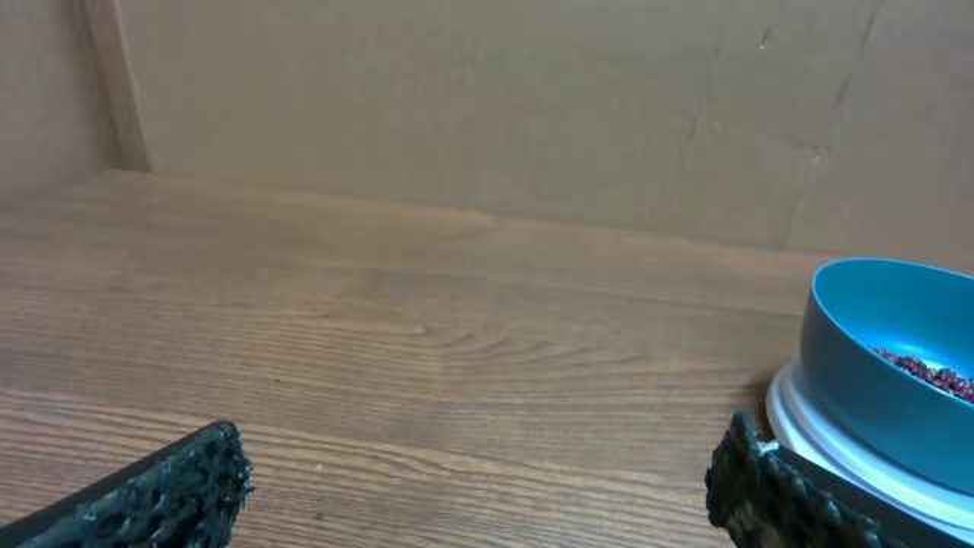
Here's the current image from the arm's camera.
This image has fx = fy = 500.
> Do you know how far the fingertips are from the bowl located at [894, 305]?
I'd put it at 391 millimeters.
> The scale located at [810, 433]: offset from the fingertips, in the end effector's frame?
You'd move 196 millimeters right, 145 millimeters down and 155 millimeters forward.
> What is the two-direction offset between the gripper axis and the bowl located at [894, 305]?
The alignment correction needed for the bowl located at [894, 305] in the gripper's own frame is 293 millimeters right and 102 millimeters down.
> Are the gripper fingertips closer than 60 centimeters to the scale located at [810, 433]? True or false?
True
